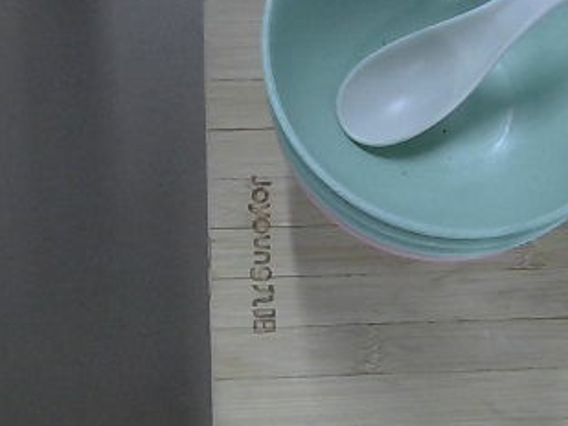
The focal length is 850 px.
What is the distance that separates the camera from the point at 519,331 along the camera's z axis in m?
0.371

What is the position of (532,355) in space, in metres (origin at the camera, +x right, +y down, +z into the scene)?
(0.111, 0.063, 0.370)

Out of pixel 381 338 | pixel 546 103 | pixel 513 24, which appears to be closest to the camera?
pixel 513 24

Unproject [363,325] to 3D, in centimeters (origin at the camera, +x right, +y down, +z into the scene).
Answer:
(3.5, 5.0, 37.5)

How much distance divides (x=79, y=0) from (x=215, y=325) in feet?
0.551

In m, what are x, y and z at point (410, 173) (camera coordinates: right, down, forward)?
(0.048, -0.015, 0.322)

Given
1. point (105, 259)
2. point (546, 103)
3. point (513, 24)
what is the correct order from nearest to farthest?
point (513, 24) → point (546, 103) → point (105, 259)

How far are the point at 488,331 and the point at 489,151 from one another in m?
0.091

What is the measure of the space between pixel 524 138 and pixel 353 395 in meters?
0.136

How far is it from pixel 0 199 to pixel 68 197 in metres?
0.031

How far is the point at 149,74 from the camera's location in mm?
409

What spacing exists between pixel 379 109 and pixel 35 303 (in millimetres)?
187

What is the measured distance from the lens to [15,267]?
40.2 centimetres

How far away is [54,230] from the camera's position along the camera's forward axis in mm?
403

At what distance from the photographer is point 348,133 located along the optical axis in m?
0.321

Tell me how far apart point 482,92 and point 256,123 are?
107mm

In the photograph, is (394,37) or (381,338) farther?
(381,338)

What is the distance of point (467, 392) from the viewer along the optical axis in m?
0.369

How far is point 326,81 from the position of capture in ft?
1.059

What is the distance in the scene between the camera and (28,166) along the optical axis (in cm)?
40.7

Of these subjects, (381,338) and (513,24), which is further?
(381,338)

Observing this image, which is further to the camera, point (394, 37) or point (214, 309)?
point (214, 309)

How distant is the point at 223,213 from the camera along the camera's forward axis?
1.258 feet
